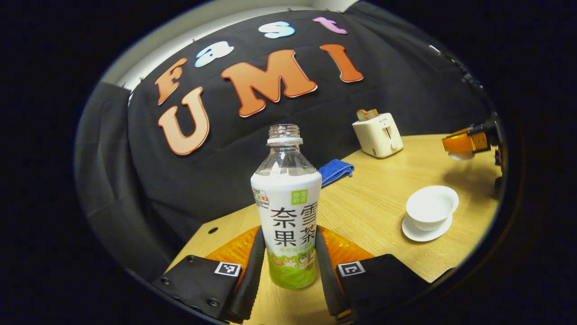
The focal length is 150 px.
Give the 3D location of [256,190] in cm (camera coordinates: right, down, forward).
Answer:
(-2.5, 2.3, 11.1)

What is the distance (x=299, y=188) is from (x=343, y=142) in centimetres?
58.8

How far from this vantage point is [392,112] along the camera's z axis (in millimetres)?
607

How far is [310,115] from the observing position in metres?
0.57

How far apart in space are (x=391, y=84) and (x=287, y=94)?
0.63m

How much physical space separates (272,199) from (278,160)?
0.04 meters

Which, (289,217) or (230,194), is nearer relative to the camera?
(289,217)

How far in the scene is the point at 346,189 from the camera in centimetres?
39.0

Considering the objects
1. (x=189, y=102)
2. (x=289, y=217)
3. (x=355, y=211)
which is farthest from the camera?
(x=189, y=102)

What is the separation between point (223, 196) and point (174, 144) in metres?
0.34

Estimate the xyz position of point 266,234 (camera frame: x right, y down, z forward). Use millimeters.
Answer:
(-19, 71, 117)

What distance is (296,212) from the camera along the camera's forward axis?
4.18 inches

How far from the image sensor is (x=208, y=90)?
47.3 cm

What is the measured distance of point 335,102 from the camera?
1.908 feet

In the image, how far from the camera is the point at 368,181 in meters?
0.37

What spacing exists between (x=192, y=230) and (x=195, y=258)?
710mm

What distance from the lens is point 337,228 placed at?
26.0 cm

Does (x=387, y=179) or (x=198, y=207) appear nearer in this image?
(x=387, y=179)

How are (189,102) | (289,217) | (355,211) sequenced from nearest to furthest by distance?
(289,217) → (355,211) → (189,102)

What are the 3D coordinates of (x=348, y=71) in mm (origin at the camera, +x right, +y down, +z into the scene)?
(303, -537, 527)

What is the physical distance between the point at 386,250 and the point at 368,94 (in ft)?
2.50

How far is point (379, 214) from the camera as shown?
23.6 centimetres

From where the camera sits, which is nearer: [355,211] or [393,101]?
[355,211]
